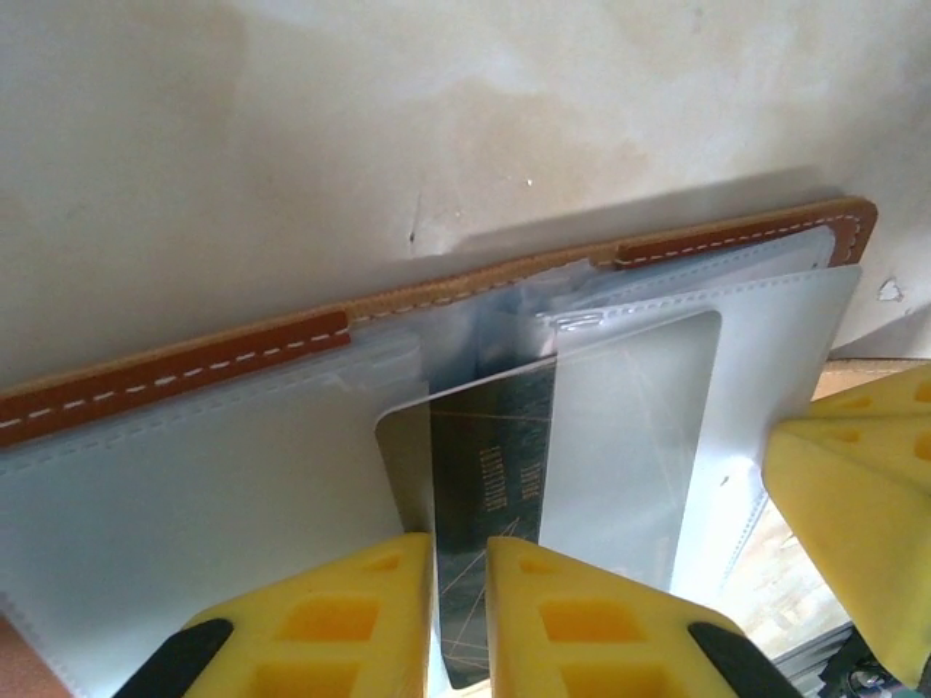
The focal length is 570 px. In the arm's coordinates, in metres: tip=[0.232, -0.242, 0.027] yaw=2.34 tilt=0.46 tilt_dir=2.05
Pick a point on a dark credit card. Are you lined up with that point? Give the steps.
Dark credit card: pixel (488, 466)
Going straight down, the gripper lands at: (457, 557)
Gap right in the picture ≈ 0.005 m
Gap up in the picture ≈ 0.018 m
Picture right, in the arm's axes = (cos(yaw), sin(yaw)) = (cos(2.34), sin(2.34)) = (-0.696, 0.718)
Picture up, in the arm's axes = (-sin(yaw), cos(yaw)) = (-0.718, -0.696)
Move = gap right × picture right + gap up × picture up = 0.005 × (-0.696, 0.718) + 0.018 × (-0.718, -0.696) = (-0.016, -0.009) m
Goal = tip + move = (0.232, -0.242) + (-0.016, -0.009) = (0.216, -0.251) m
Length of the move = √((-0.016)² + (-0.009)²) = 0.018 m
Lined up (within 0.02 m)? 0.018 < 0.02, so yes
